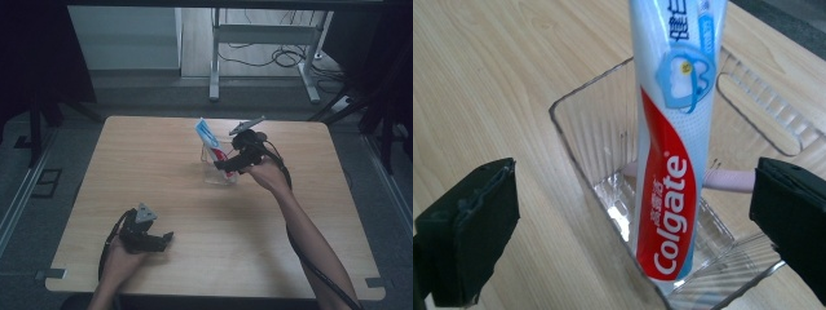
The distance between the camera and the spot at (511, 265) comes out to 199 millimeters.
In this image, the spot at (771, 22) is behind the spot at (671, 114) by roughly 1100 millimeters.
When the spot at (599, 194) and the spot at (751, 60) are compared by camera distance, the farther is the spot at (751, 60).
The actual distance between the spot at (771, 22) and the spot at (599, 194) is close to 1348 millimeters.
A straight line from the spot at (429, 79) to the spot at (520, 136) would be 132 millimeters long.
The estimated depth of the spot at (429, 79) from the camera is 287 millimeters.
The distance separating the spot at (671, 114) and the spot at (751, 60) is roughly 219 millimeters.
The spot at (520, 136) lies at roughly 251 millimeters from the camera.
